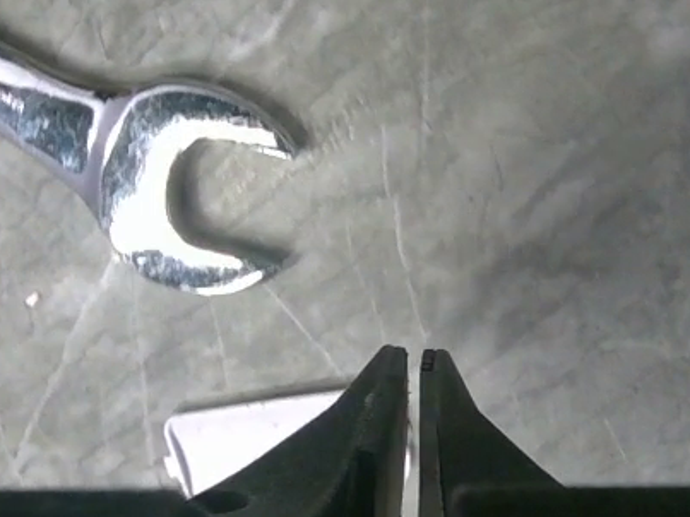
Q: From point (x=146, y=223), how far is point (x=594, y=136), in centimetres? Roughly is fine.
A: It comes to 10cm.
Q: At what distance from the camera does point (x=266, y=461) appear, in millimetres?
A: Its depth is about 89mm.
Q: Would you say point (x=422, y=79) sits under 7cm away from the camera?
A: no
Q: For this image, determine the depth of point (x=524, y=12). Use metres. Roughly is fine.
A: Close to 0.16m.
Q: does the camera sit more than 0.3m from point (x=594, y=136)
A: no
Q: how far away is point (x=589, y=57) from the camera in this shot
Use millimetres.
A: I'd say 155mm.
